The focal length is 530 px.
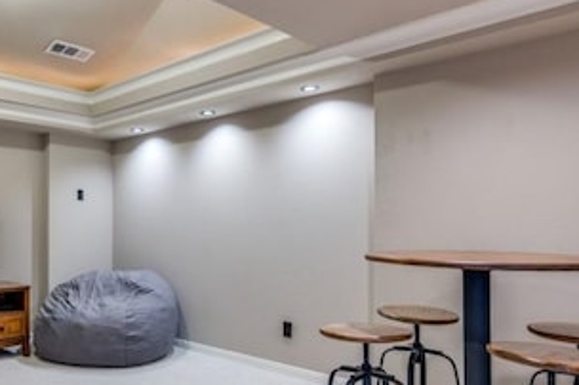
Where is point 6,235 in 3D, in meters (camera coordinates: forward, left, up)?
(4.99, 2.91, -0.43)

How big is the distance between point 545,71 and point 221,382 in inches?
116

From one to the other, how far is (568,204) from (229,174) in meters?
2.63

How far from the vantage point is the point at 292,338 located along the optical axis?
443 centimetres

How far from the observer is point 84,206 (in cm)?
564

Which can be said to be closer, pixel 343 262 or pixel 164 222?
pixel 343 262

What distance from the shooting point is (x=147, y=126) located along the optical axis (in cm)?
531

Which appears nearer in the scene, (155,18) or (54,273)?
(155,18)

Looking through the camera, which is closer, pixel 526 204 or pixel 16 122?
pixel 526 204

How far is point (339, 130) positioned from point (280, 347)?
184 cm

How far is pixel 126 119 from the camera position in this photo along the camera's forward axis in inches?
199

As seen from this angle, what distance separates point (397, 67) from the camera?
3866 mm

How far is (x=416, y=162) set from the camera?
3.78 metres

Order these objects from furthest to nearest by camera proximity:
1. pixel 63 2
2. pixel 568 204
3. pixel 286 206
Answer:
pixel 286 206 → pixel 63 2 → pixel 568 204

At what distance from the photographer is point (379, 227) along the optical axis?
388 centimetres

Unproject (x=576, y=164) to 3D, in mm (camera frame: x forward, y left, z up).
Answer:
(3284, -1477, 130)

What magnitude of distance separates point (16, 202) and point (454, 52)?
13.8ft

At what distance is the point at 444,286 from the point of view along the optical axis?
12.0ft

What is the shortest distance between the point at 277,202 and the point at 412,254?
84.1 inches

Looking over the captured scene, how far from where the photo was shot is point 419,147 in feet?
12.4

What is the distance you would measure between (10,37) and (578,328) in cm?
424

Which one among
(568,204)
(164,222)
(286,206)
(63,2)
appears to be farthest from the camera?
(164,222)

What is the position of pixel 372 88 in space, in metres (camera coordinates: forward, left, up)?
(4.18, -0.56, 0.75)
